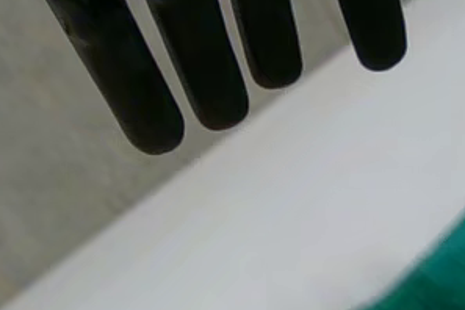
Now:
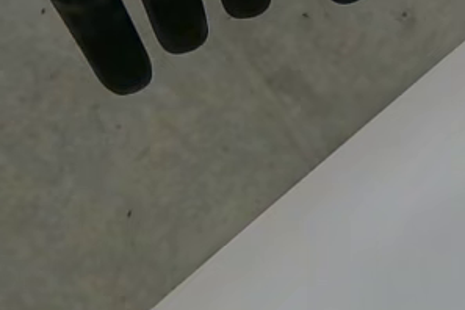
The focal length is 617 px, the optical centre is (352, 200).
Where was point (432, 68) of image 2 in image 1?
out of view
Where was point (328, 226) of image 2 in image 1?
[370, 94]
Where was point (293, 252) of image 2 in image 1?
[333, 119]
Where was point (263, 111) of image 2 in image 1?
out of view
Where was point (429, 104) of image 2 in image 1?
out of view
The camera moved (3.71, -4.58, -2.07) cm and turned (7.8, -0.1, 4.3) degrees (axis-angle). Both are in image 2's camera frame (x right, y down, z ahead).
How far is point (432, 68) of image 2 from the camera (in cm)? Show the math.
Match in image 1: out of view, so can't triangulate
Estimated depth ≈ 81.6 cm
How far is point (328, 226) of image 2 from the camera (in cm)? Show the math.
Match in image 1: (370, 94)
Lens distortion: small
With the camera's turn undone = (370, 94) rotated by (-7.8, 0.1, -4.3) degrees = (366, 178)
Parallax in y = 178 - 226 = -48 px
Pixels from centre = 178 - 200 = -22 px
Depth = (focal length · move down - pixels from centre · move ahead) / parallax = (617 · (-4.58) - (-22) · (-2.07)) / (-48) = (-2825.86 - 45.54) / (-48) = -2871.4 / (-48) = 59.8 cm
